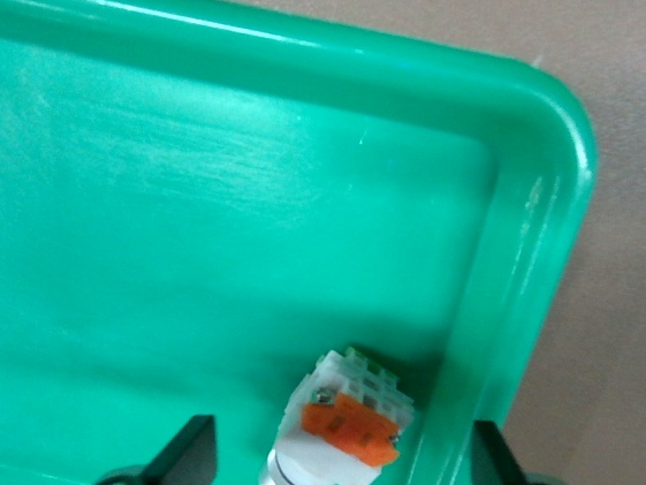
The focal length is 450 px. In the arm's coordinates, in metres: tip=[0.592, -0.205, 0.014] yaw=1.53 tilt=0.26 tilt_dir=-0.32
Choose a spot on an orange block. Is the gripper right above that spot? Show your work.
Orange block: at (341, 429)
Going straight down, the gripper lands at: (344, 446)
Gap right in the image ≈ 0.000 m
Gap up in the image ≈ 0.016 m
Image right, in the arm's axes = (cos(yaw), sin(yaw)) = (cos(1.53), sin(1.53)) = (0.041, 0.999)
Image up, in the arm's axes = (-sin(yaw), cos(yaw)) = (-0.999, 0.041)
Move = gap right * image right + gap up * image up = 0.000 * (0.041, 0.999) + 0.016 * (-0.999, 0.041) = (-0.016, 0.001) m
Target = tip + move = (0.592, -0.205) + (-0.016, 0.001) = (0.576, -0.204) m
Distance to move = sqrt((-0.016)^2 + 0.001^2) = 0.016 m
Lined up (within 0.02 m)? 0.016 < 0.02, so yes
